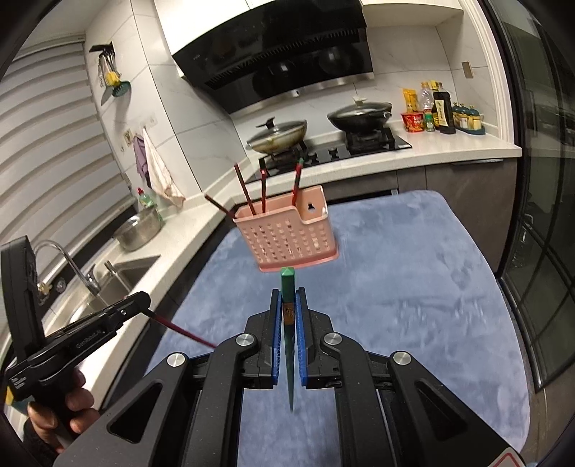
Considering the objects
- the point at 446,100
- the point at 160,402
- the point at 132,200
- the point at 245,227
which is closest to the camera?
the point at 160,402

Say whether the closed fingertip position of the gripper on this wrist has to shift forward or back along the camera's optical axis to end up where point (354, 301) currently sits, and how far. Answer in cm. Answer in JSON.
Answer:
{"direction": "forward", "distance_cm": 23.2}

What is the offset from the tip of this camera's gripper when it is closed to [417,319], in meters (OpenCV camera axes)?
(0.195, 0.083, 0.156)

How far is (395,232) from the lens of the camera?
464 mm

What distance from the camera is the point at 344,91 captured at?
103.3 centimetres

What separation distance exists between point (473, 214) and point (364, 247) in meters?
0.71

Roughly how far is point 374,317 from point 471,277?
196mm

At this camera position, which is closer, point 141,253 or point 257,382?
point 257,382

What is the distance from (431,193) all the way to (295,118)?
0.96 m

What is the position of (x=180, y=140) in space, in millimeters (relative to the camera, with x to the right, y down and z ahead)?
(-478, -444, 823)

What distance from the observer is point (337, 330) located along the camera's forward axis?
32.9cm

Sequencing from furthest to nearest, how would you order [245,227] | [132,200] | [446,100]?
1. [132,200]
2. [446,100]
3. [245,227]

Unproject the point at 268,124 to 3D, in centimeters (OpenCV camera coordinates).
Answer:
(-10.0, -56.7, 96.7)

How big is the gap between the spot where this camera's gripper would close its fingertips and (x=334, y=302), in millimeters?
270

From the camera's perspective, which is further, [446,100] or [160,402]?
[446,100]

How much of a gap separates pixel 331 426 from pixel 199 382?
25.0 centimetres

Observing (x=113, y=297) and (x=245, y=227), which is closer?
(x=245, y=227)

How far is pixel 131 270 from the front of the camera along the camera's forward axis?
714 millimetres

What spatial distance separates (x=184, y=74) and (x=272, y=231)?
101.9cm

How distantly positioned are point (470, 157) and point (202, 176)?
1150mm

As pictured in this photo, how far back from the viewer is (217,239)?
2.641 feet

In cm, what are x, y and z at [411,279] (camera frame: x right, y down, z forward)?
(21.7, 6.7, 34.9)

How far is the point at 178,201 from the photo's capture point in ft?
3.18

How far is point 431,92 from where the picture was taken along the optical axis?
2.702 ft

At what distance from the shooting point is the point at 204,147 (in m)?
0.99

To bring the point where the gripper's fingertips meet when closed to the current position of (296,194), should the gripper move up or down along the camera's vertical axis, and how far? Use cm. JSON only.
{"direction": "up", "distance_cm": 12.2}

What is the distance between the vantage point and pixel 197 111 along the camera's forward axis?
0.94 meters
